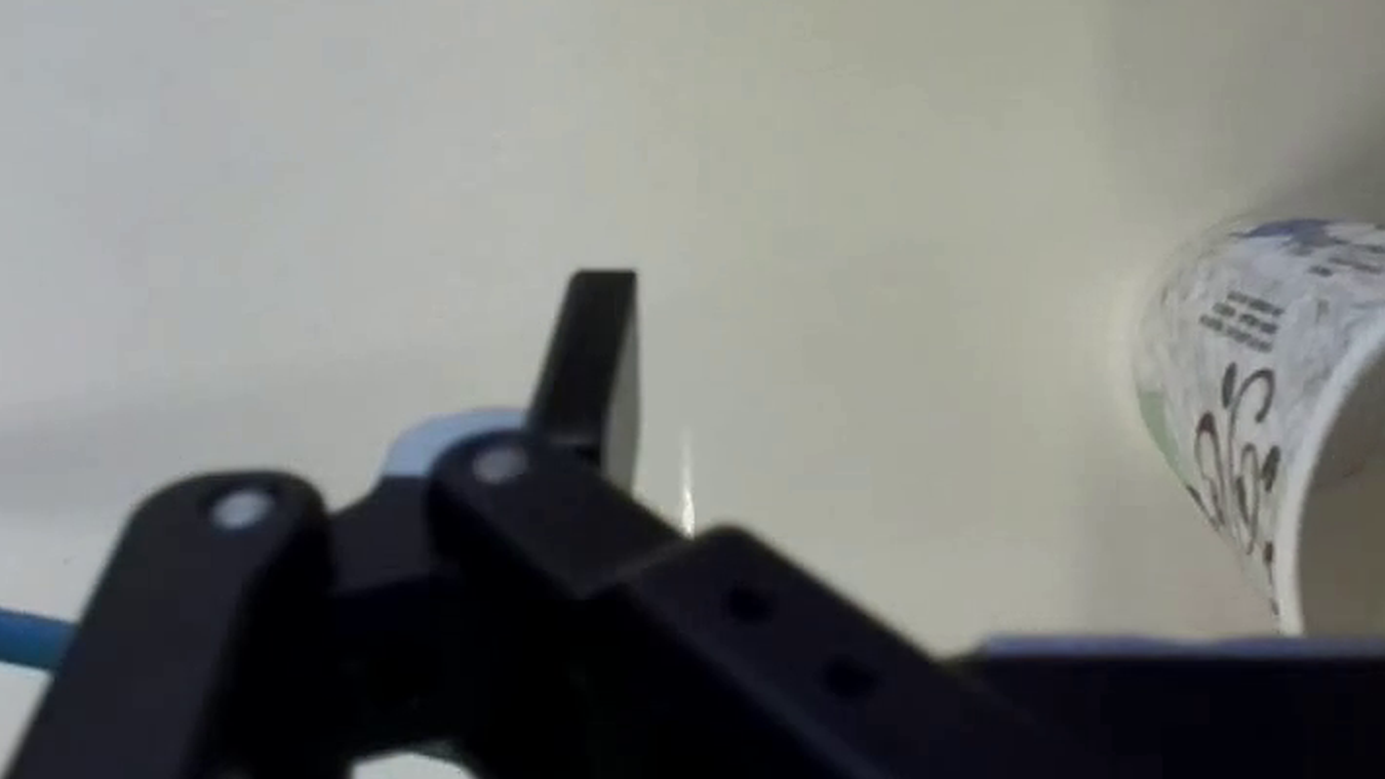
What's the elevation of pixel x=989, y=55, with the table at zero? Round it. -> ~0cm.
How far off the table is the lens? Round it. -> ~30cm.
